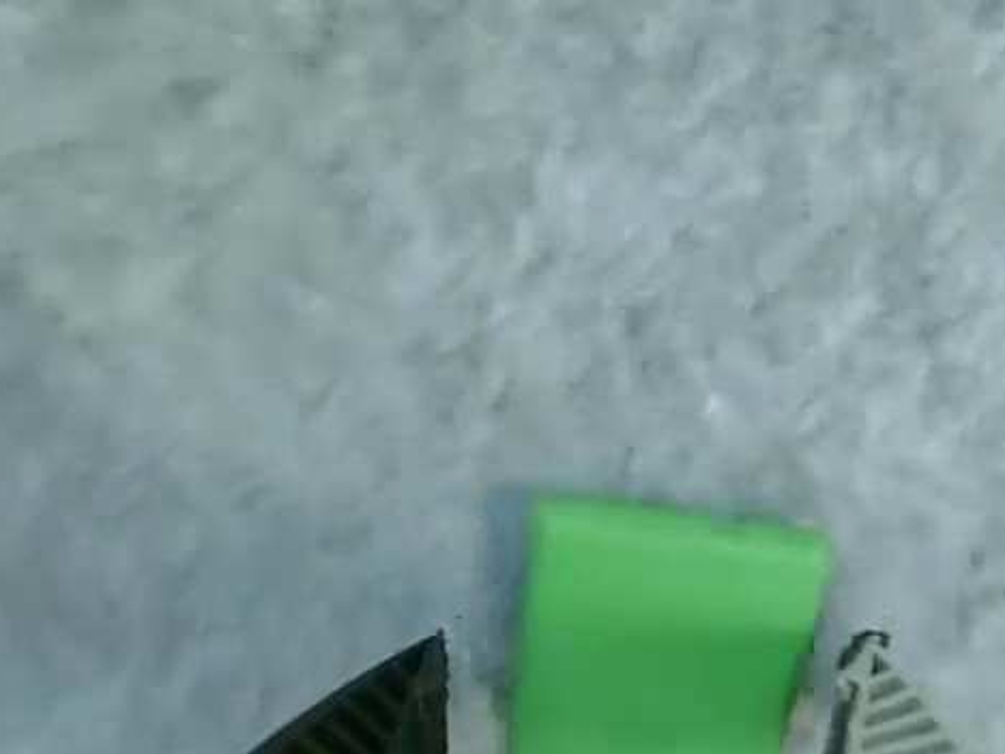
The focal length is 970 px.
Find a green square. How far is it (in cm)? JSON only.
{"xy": [668, 621], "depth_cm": 11.5}
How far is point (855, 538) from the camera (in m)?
0.119
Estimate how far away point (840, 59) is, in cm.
10.2
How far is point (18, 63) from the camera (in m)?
0.110
